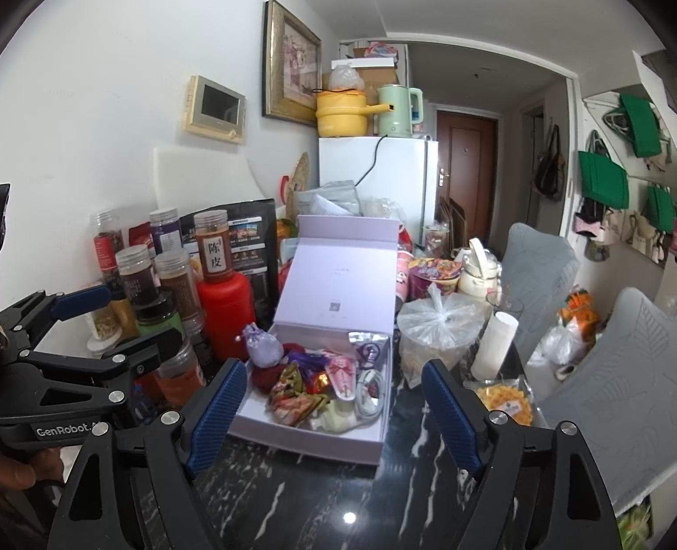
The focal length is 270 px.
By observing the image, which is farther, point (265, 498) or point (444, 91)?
point (444, 91)

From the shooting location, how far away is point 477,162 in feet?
10.77

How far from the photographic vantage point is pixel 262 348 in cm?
39.3

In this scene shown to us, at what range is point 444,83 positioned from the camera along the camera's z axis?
2.20m

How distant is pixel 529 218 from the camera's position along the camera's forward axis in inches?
96.44

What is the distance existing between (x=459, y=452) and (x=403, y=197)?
1.10m

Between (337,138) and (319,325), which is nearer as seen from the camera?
(319,325)

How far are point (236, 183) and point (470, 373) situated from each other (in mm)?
742

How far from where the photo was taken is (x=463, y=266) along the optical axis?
1.951ft

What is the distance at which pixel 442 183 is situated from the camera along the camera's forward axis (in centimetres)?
358.7

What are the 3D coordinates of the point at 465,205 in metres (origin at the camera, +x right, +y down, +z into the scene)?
(1.855, -1.033, 3.582)

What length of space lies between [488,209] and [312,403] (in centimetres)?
401.8

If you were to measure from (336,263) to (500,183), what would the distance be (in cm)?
362.7

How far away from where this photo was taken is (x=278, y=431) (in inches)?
11.43

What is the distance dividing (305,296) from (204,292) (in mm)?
194

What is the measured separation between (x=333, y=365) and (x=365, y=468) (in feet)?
0.58

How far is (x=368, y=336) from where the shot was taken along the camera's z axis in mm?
453

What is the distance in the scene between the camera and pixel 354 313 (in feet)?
1.61

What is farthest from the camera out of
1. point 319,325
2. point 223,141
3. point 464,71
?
point 464,71

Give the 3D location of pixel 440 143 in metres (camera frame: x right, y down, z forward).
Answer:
(1.457, -1.898, 3.357)

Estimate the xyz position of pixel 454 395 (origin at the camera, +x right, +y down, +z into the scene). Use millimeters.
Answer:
(44, 45, 89)

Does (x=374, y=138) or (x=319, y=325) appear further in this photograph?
(x=374, y=138)

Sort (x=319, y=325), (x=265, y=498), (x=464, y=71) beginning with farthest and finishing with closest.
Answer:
(x=464, y=71), (x=319, y=325), (x=265, y=498)
